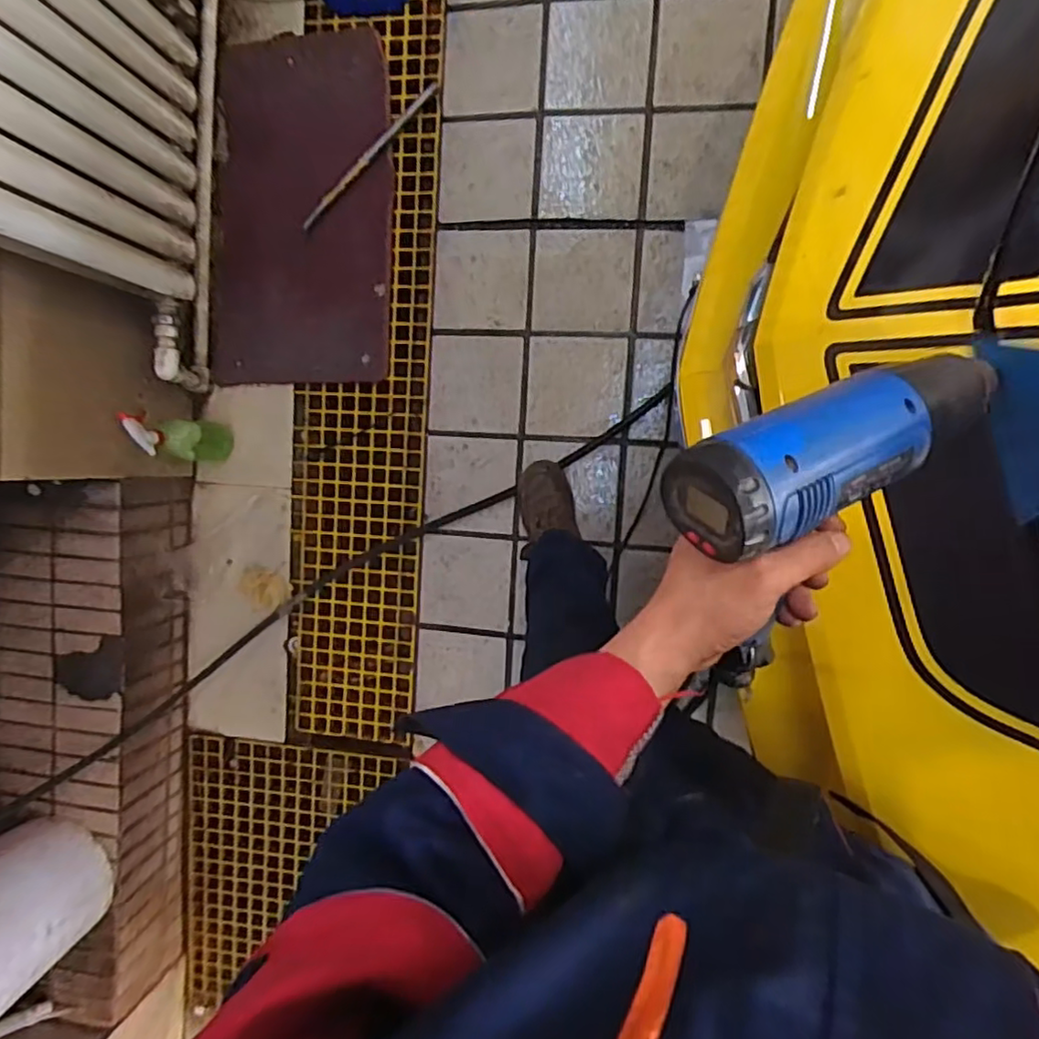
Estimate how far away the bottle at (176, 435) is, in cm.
129.4
